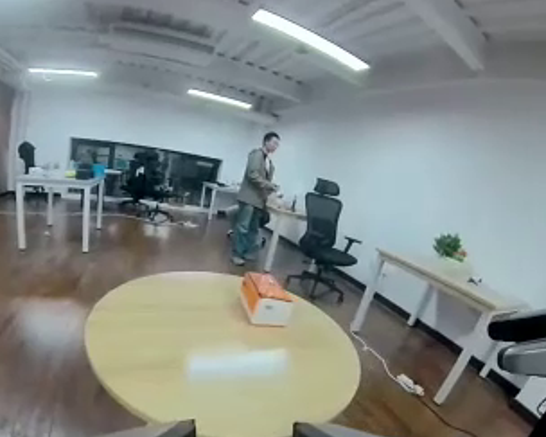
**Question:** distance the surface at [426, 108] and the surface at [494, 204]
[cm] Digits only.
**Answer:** 136

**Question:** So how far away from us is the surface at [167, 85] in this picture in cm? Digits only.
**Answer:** 538

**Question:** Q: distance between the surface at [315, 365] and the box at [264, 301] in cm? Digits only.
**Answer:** 17

